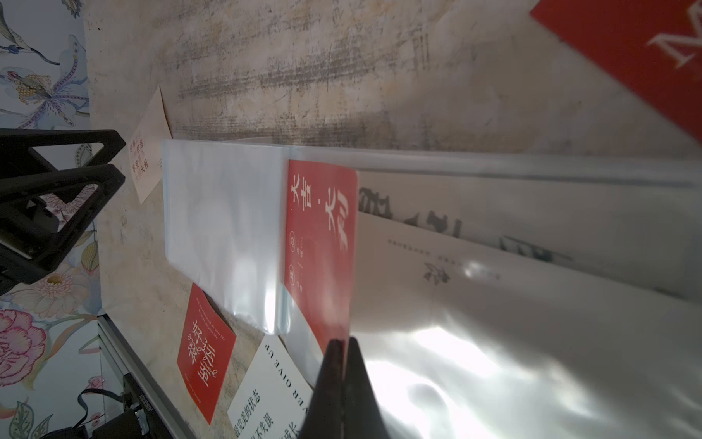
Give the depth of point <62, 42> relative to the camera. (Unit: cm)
46.9
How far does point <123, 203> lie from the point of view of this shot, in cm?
41.4
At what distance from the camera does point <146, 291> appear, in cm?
39.0
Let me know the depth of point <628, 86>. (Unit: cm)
9.5
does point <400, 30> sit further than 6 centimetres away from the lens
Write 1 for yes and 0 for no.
1
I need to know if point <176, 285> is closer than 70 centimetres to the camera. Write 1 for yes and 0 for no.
1
